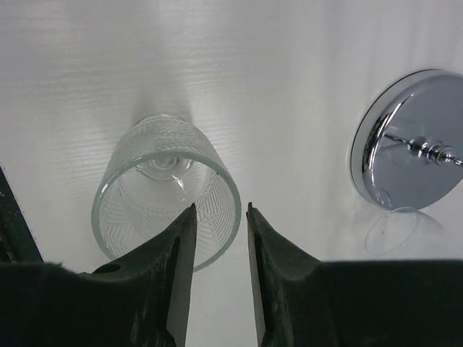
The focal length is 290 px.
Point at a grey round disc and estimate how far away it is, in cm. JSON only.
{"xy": [422, 105], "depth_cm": 25.7}
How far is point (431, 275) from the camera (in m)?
0.032
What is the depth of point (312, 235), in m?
0.309
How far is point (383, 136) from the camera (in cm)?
26.1
